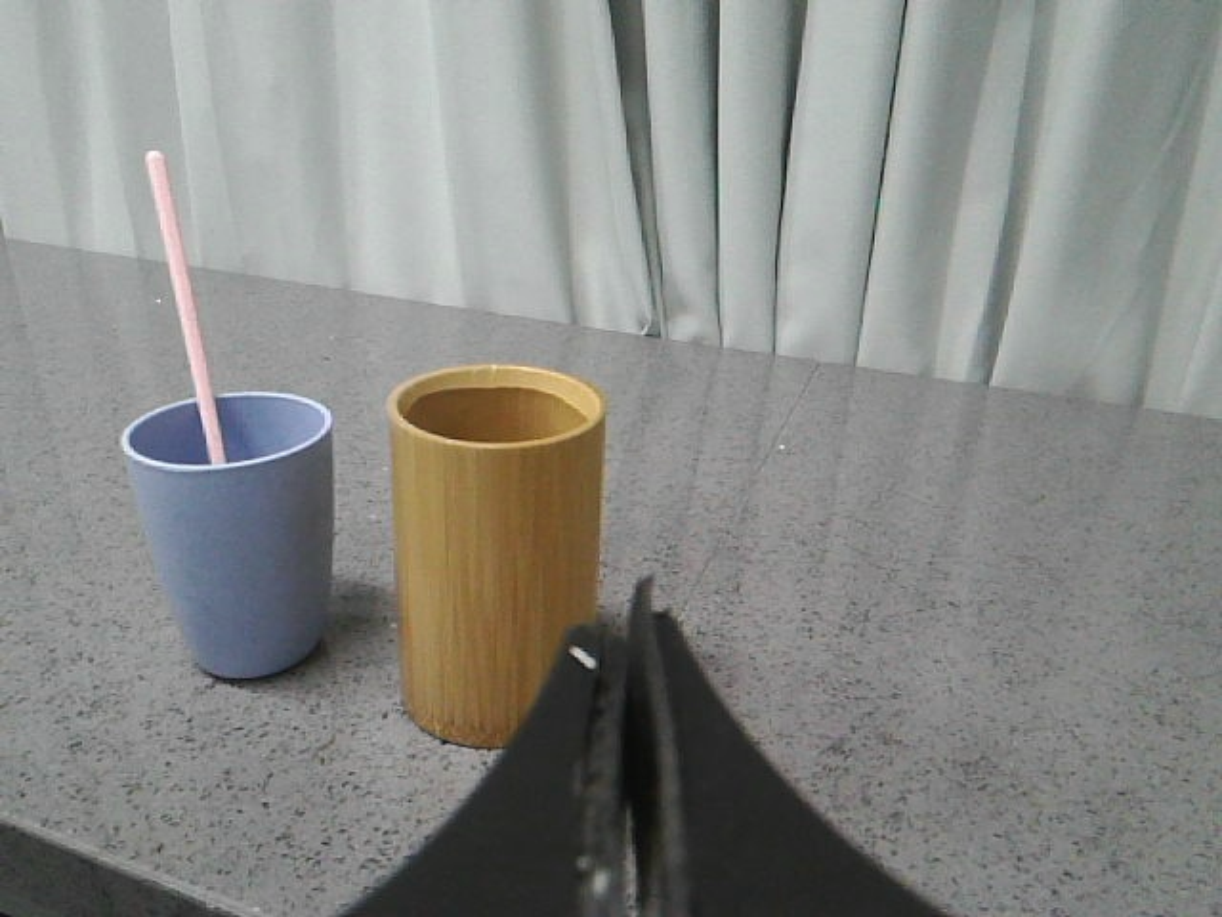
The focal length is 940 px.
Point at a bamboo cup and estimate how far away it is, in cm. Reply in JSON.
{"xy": [478, 415], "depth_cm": 38.8}
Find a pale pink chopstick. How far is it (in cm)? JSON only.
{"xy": [167, 214], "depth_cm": 40.6}
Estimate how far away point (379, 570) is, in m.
0.483
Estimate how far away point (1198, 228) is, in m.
0.698
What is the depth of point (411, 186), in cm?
91.3
